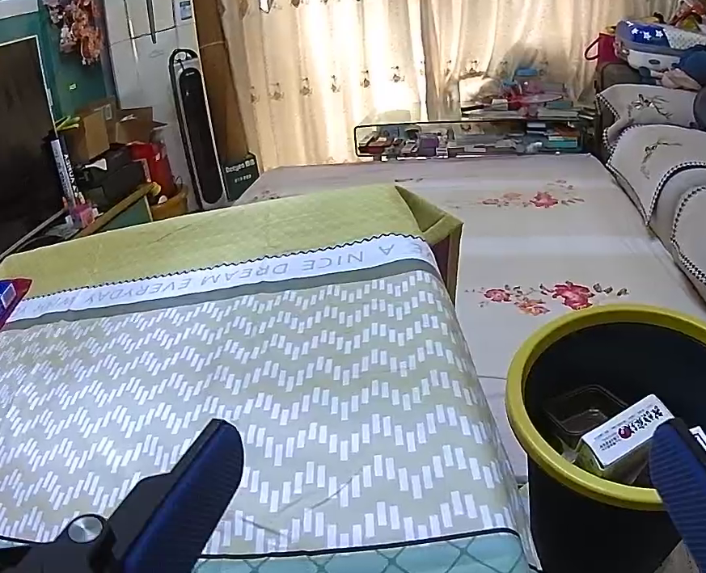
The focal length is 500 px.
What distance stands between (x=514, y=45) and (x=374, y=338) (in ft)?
8.757

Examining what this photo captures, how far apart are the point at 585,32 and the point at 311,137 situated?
1.721m

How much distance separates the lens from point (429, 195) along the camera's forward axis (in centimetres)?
202.4

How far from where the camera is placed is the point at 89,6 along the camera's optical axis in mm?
2033

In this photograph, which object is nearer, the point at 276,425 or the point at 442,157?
the point at 276,425

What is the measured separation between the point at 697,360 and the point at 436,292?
0.260m

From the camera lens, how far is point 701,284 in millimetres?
1057

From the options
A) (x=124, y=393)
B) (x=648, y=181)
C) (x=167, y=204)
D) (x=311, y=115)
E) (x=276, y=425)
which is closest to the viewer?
(x=276, y=425)

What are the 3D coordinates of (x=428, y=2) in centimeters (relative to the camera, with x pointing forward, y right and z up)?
(247.5, 36.4, 161.5)

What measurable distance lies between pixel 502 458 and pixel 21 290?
0.629 metres

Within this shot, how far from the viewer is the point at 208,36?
2592mm

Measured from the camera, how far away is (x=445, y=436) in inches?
11.41

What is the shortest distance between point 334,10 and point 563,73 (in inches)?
53.61

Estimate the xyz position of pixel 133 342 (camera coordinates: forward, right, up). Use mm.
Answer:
(433, -208, -51)

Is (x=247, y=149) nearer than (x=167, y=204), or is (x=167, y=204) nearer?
(x=167, y=204)

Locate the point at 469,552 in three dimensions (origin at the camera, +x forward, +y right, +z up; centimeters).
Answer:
(22.0, 5.4, -13.4)

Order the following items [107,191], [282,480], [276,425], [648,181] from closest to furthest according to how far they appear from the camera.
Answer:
[282,480] → [276,425] → [648,181] → [107,191]

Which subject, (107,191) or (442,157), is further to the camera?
(442,157)

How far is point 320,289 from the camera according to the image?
1.510 ft

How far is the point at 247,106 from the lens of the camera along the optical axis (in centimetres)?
288.1

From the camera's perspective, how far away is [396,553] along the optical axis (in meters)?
0.228

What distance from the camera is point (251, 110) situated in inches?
113.84

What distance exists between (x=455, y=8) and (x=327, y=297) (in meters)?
2.616
